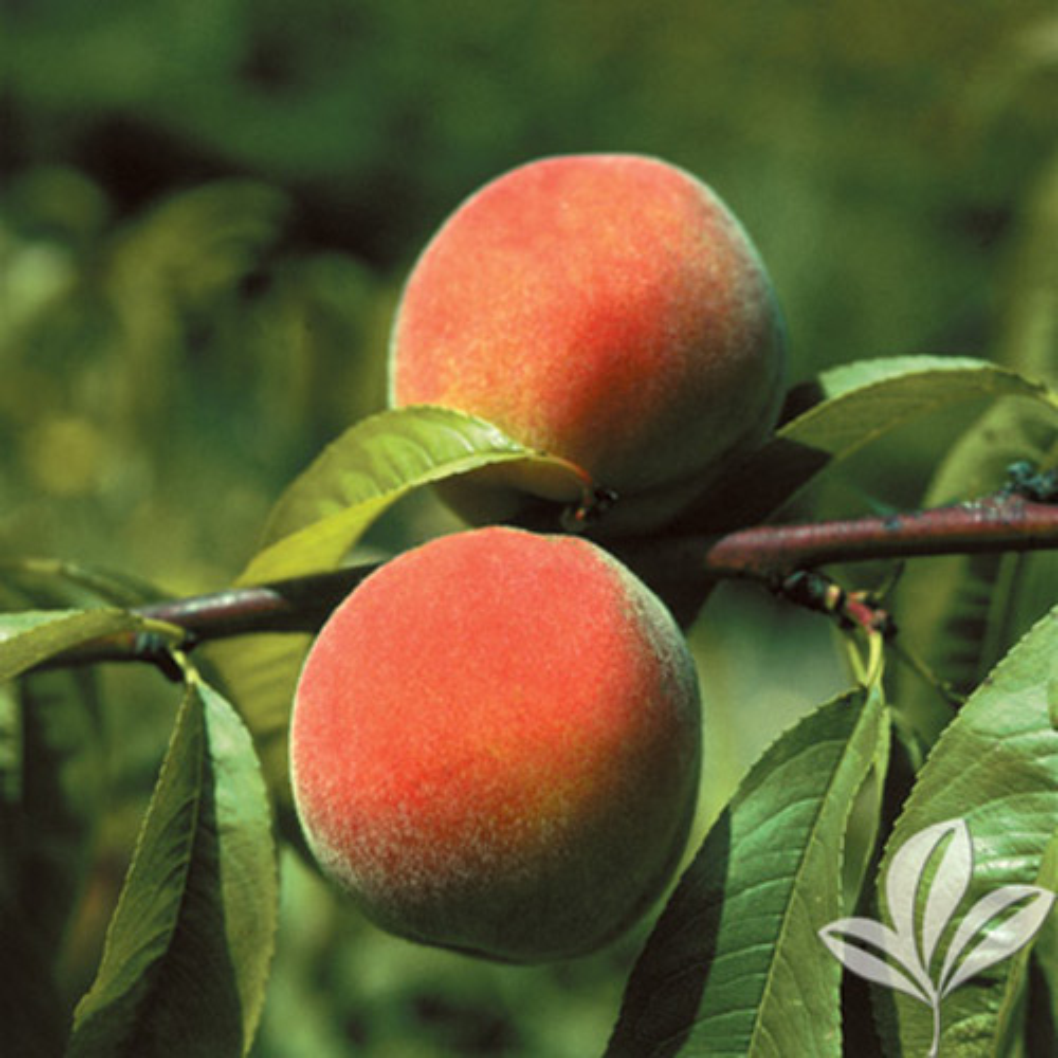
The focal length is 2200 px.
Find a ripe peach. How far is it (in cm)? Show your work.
Position in the image: (500, 743)
Edges: (491, 527), (508, 959)
Apparent size = √((508 − 491)² + (959 − 527)²) = 432 px
Physical size ≈ 7.2 cm
Distance = focal length × physical size ÷ apparent size = 2200 × 7.2 ÷ 432 = 36.7 cm
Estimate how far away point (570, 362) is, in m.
0.40
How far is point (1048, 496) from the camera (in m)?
0.40
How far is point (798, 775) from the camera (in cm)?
36.9
